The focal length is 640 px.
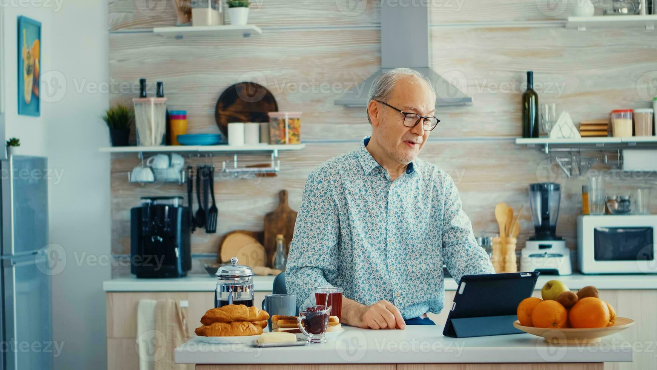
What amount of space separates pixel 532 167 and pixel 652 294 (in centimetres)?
91

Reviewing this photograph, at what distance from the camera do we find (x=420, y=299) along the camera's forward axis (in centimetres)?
212

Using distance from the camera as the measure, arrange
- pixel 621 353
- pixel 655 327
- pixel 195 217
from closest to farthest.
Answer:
pixel 621 353 → pixel 655 327 → pixel 195 217

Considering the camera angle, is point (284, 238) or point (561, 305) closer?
point (561, 305)

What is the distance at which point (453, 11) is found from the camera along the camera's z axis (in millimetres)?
3660

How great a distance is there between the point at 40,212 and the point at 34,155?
1.37ft

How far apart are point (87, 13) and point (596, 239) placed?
10.2 feet

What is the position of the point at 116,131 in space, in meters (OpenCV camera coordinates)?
(-1.18, -0.30, 3.59)

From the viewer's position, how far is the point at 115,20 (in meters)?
3.77

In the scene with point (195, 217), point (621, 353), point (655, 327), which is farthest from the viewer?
point (195, 217)

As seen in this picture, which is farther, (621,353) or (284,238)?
(284,238)

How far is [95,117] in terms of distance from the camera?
3.77 m

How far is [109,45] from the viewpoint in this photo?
378 cm

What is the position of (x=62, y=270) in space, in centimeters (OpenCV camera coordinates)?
(-155, 50, 376)

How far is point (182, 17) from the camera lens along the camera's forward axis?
3.62 meters

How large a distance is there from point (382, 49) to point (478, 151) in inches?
31.3

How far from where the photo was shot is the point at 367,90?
3.43 metres

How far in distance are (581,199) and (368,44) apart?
1.48 meters

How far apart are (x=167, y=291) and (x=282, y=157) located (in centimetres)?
99

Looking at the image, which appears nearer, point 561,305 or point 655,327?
point 561,305

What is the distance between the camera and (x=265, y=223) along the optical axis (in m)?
3.70

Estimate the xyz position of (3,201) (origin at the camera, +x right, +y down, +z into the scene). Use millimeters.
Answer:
(-1524, 79, 3016)

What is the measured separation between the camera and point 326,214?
208 centimetres
